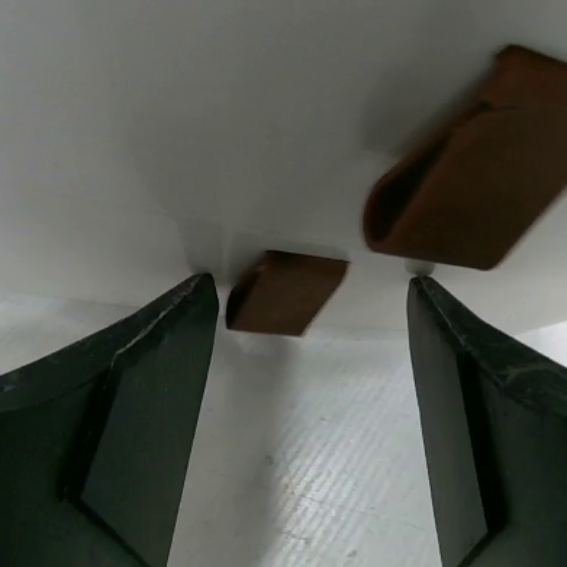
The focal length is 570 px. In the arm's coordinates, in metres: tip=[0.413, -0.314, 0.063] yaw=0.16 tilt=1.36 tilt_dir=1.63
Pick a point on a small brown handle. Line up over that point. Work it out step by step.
Small brown handle: at (289, 292)
Where the gripper would land: (309, 288)
Gap right in the picture ≈ -0.008 m
Gap up in the picture ≈ -0.005 m
Picture right, in the arm's axes = (cos(yaw), sin(yaw)) = (cos(0.16), sin(0.16)) = (0.987, 0.159)
Picture up, in the arm's axes = (-sin(yaw), cos(yaw)) = (-0.159, 0.987)
Move = gap right × picture right + gap up × picture up = -0.008 × (0.987, 0.159) + (-0.005) × (-0.159, 0.987) = (-0.007, -0.006) m
Target = tip + move = (0.413, -0.314) + (-0.007, -0.006) = (0.406, -0.320) m
Distance to move = √((-0.007)² + (-0.006)²) = 0.009 m
Lined up already (within 0.02 m)? 0.009 < 0.02, so yes
